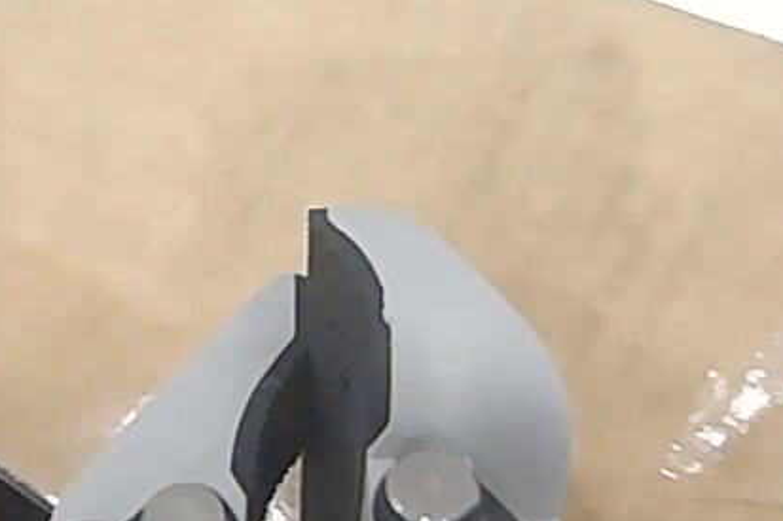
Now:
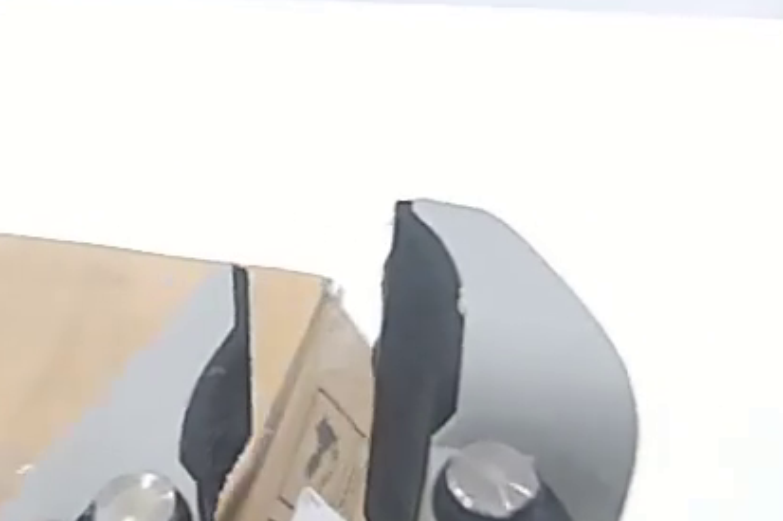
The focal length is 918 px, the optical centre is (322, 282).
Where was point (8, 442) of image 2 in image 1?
hidden
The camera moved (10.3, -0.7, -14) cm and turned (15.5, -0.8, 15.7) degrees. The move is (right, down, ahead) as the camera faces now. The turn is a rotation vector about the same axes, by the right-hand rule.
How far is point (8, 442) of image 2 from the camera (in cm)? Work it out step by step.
Same point in image 1: hidden, so can't triangulate
Estimated depth ≈ 26.7 cm
